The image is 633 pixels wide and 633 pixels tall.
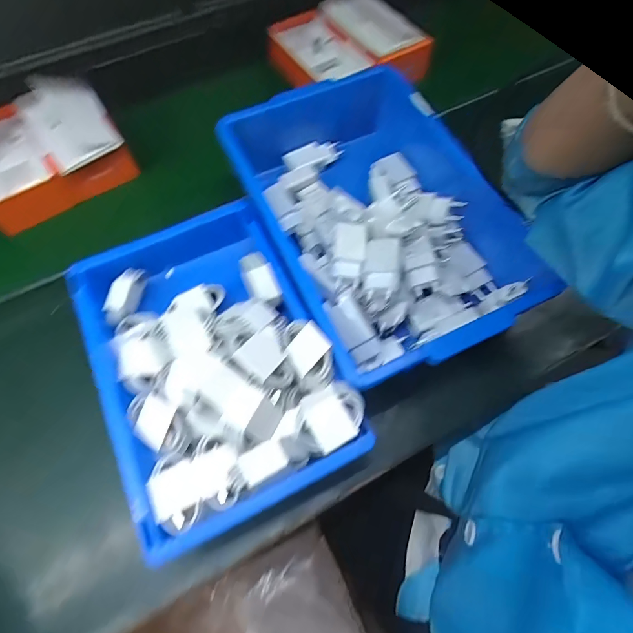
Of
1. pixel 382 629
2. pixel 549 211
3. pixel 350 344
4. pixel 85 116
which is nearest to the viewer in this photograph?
pixel 549 211

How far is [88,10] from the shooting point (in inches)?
48.39

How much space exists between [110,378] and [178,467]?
0.11 meters

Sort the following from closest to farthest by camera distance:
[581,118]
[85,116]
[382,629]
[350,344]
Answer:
1. [581,118]
2. [350,344]
3. [382,629]
4. [85,116]

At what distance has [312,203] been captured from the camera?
494mm

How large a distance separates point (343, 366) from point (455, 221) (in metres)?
0.23

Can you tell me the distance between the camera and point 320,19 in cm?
64.3

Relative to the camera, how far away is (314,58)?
0.68 m

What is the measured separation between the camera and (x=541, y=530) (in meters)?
0.26

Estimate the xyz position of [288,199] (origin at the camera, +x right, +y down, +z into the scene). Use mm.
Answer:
(-35, -145, 481)

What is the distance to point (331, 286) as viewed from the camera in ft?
1.35

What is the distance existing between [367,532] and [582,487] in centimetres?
31.8

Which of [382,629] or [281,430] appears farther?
[382,629]

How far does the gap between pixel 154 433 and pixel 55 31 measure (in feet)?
5.08

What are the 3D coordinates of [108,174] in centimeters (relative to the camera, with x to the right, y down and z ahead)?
(-28.3, -19.3, 52.9)

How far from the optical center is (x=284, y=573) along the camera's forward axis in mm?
549

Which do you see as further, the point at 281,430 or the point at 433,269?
the point at 433,269

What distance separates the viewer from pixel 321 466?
33.6cm

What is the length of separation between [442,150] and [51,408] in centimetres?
57.7

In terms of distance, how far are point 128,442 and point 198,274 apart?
0.22 metres

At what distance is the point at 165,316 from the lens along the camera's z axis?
1.336 ft

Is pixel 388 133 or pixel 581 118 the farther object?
pixel 388 133

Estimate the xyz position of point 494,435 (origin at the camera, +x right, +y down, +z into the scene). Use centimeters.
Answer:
(17.0, 11.4, 36.9)
